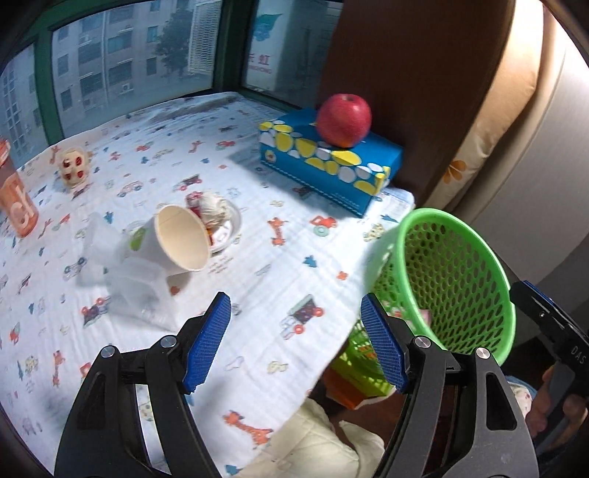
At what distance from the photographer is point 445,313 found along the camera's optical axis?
14.96 inches

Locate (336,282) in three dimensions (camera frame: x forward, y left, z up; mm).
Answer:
(271, -49, -55)

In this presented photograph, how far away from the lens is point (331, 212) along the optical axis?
1.148 ft

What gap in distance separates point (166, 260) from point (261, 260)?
130mm

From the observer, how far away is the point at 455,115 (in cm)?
27.7

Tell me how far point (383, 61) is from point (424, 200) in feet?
0.985

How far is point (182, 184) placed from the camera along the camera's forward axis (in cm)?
34.4

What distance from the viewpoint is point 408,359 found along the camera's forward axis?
0.065 metres

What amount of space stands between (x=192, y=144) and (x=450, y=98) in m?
0.518

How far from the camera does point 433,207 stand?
692mm

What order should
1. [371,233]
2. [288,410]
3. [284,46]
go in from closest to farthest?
1. [288,410]
2. [371,233]
3. [284,46]

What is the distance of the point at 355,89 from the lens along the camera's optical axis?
367 millimetres

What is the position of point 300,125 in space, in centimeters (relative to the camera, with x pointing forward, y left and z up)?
(36.0, -0.8, 19.5)

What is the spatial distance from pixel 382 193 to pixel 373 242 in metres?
0.138

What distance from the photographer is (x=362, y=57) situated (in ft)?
1.035

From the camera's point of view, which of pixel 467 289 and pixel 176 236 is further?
pixel 467 289

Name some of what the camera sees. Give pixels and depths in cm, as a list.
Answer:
- paper cup (173, 239): 19.1 cm
- small dish (230, 228): 30.1 cm
- green basket (460, 279): 35.6 cm
- patterned tabletop (258, 257): 28.1 cm
